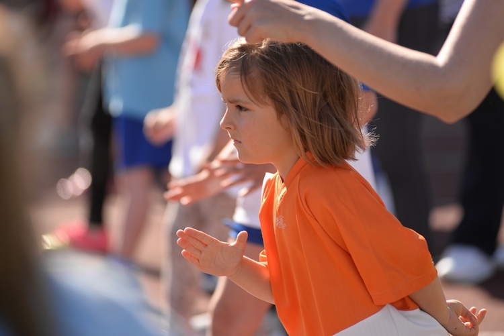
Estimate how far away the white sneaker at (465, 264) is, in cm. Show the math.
Edges: (438, 261), (495, 268)
Physical span across the line of sight ≈ 32.3 cm
Span in pixels = sqrt((495 - 438)^2 + (268 - 261)^2) = 57 px
Focal length ≈ 1340 px
Depth = focal length * physical span / span in pixels = 1340 * 32.3 / 57 = 759.3 cm
